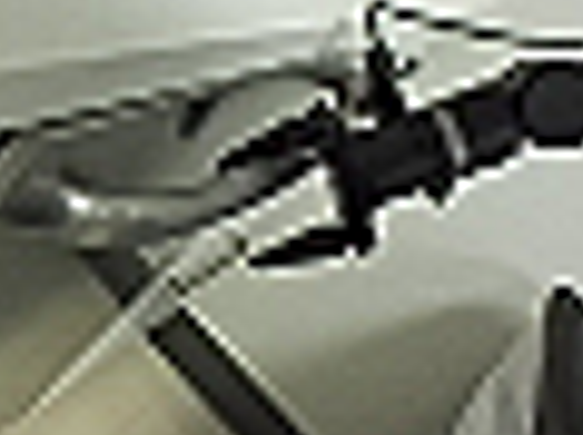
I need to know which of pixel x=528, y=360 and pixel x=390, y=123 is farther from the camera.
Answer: Pixel x=528, y=360.
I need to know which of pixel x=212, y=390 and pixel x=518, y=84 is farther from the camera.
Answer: Pixel x=212, y=390.
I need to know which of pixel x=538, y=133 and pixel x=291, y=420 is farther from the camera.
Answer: Pixel x=291, y=420.
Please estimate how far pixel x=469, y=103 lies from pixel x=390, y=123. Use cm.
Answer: About 6 cm.
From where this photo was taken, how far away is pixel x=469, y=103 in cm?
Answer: About 72 cm.
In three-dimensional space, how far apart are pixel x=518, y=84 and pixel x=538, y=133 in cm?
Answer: About 4 cm.
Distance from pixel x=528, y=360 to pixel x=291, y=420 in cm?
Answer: About 58 cm.
